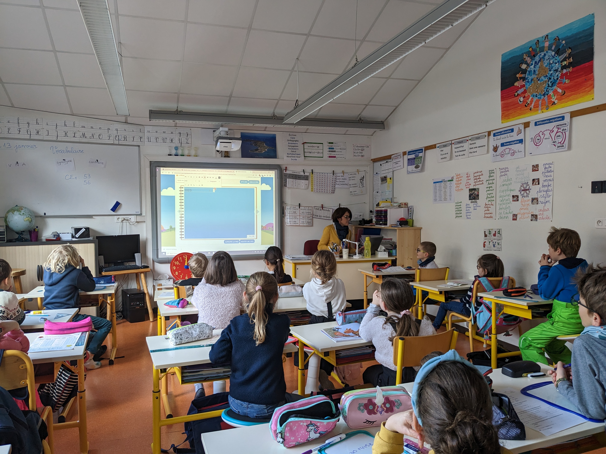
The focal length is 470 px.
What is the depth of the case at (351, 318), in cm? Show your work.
Endpoints: (335, 316), (365, 313)
Physical span ~ 19.5 cm
Span in the image = sqrt((365 - 335)**2 + (316 - 313)**2) = 30 px
Distance = focal length * physical span / span in the image = 470 * 19.5 / 30 = 305.5 cm
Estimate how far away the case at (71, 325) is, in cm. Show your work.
Endpoints: (43, 328), (92, 323)
Physical span ~ 28.4 cm
Span in the image = sqrt((92 - 43)**2 + (328 - 323)**2) = 49 px
Distance = focal length * physical span / span in the image = 470 * 28.4 / 49 = 272.4 cm
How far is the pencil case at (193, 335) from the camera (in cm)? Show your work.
Endpoints: (168, 337), (213, 328)
Physical span ~ 25.5 cm
Span in the image = sqrt((213 - 168)**2 + (337 - 328)**2) = 46 px
Distance = focal length * physical span / span in the image = 470 * 25.5 / 46 = 260.5 cm
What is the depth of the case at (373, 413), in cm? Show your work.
Endpoints: (340, 411), (411, 402)
Physical span ~ 23.6 cm
Span in the image = sqrt((411 - 340)**2 + (411 - 402)**2) = 72 px
Distance = focal length * physical span / span in the image = 470 * 23.6 / 72 = 154.1 cm
